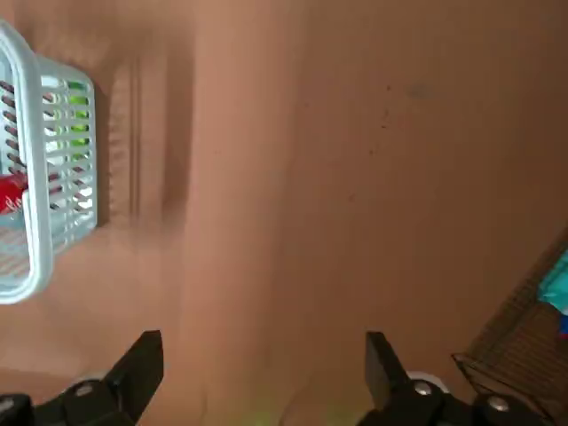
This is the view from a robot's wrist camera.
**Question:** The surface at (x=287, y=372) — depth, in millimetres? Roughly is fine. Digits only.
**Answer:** 638

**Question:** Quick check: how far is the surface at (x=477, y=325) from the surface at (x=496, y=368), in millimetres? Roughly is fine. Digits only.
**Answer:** 100

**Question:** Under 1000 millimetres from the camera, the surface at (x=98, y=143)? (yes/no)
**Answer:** yes

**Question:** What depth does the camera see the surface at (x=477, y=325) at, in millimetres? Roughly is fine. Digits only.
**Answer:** 595

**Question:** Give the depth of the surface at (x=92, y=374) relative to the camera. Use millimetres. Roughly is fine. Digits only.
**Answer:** 659

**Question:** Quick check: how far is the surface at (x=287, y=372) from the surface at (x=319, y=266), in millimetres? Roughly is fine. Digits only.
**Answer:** 222

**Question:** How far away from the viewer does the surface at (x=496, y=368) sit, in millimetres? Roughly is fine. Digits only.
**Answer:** 616

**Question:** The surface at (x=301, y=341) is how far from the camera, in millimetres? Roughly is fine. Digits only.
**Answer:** 619

